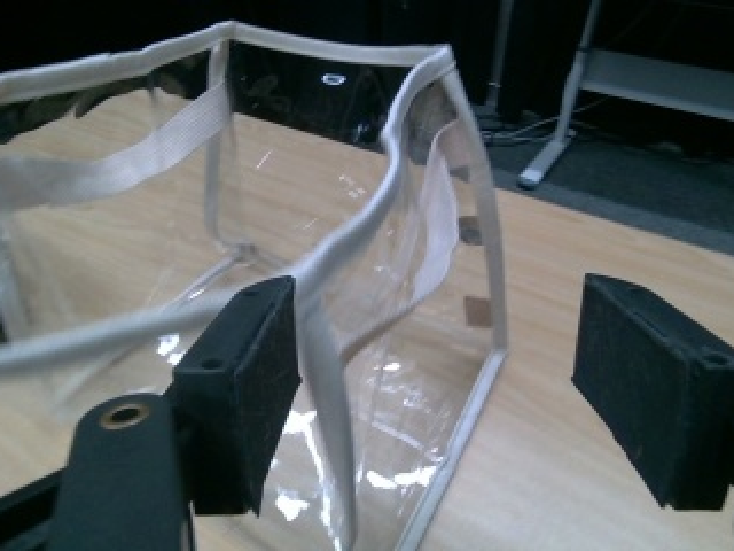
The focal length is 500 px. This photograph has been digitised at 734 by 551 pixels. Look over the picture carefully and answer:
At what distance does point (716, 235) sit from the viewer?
5.103ft

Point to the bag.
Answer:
(347,246)

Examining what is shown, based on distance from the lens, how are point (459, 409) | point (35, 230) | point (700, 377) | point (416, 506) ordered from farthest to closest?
point (35, 230) → point (459, 409) → point (416, 506) → point (700, 377)

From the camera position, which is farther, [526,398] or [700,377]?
[526,398]

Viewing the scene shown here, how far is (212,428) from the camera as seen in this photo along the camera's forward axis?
0.225ft

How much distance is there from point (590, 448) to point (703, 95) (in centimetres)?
183.0

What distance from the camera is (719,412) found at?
0.066 meters

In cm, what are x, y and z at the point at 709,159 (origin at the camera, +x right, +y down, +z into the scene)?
(138.7, -46.9, 192.5)

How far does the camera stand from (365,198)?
20.75 inches

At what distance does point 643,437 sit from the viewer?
7.7cm

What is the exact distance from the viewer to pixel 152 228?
48.2 centimetres

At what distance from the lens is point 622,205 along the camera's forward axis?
5.520 feet

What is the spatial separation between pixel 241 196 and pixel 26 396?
0.265m

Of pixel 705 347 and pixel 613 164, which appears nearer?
pixel 705 347

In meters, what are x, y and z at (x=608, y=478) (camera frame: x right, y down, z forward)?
(0.147, 0.123, 0.292)

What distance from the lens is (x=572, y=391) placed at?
33.9 cm

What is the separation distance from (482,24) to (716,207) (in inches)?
45.00

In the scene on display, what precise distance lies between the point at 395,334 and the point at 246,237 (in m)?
0.184
